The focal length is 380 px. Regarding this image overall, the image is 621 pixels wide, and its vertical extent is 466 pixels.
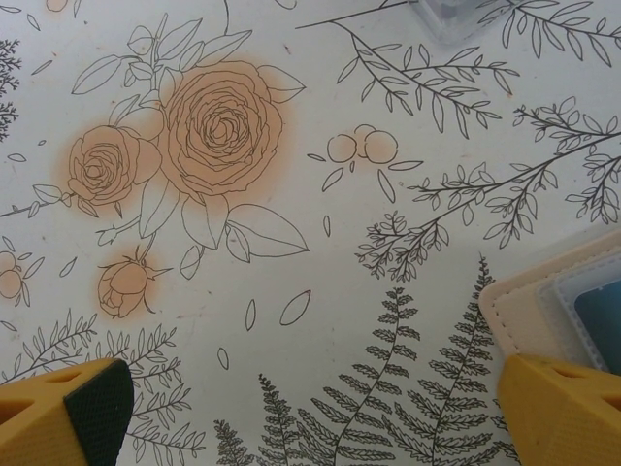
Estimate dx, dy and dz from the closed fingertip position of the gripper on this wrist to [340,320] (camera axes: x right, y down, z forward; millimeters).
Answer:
(7, -11, 11)

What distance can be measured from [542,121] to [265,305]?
0.09 m

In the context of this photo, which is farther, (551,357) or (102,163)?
(102,163)

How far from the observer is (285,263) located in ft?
0.36

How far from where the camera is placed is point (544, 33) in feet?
0.32

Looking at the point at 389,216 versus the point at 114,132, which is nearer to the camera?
the point at 389,216

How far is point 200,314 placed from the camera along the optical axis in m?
0.11

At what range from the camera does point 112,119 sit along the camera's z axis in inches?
4.86

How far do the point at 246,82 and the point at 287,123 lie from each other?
19mm

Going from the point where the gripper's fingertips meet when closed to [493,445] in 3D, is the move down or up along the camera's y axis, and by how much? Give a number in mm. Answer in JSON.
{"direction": "down", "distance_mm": 18}

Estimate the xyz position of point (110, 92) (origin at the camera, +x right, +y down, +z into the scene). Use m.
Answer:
(-0.064, -0.046, 0.124)

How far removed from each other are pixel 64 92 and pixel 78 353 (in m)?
0.09

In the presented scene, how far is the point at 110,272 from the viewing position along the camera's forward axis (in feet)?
0.40

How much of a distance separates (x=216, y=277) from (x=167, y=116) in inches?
2.08

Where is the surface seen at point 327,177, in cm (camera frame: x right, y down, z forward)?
(0.6, -1.6, 10.7)

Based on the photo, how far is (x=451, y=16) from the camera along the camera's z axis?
0.324ft

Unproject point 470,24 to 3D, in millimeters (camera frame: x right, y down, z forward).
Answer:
(43, -54, 99)

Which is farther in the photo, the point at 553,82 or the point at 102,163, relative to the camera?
the point at 102,163

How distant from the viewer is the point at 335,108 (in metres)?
0.11

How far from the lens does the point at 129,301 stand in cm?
11.9

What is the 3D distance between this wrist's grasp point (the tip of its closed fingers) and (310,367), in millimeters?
12

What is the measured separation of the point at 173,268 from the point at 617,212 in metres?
0.12

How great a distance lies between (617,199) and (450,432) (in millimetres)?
71

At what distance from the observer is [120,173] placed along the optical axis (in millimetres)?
122

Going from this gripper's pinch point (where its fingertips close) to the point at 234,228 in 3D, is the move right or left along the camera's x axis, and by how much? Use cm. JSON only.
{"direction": "left", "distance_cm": 2.3}
